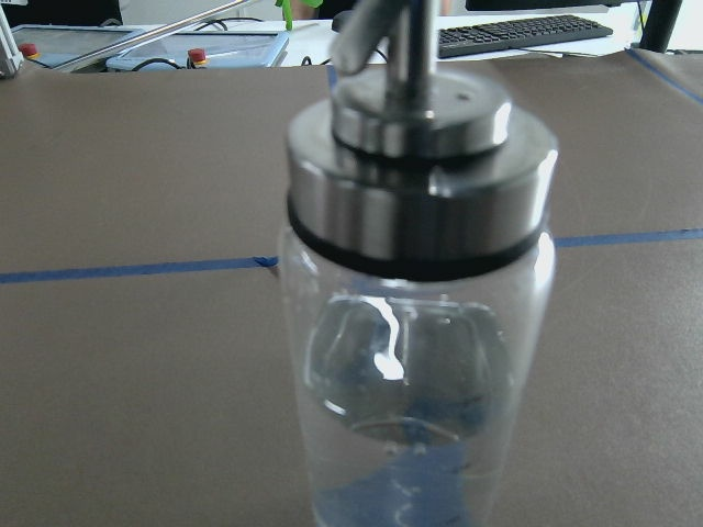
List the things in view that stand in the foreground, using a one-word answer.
Bottle

Let me know the depth of the bottle near (417, 362). Report lengths in centimetres. Digits only.
12

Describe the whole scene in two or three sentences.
A clear bottle with a silver metal top stands close to the camera on a brown surface marked with strips of blue tape. Behind it, a black keyboard rests on a white desk at the upper right. Light blue panels, cables and small red-topped parts are visible at the upper left.

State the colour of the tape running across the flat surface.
Blue

Order the surface at (610, 152) and the surface at (411, 89) by distance to the camera: which is closest?
surface at (411, 89)

Distance of the surface at (343, 176) from the lens in centimetres? Digits only.
8

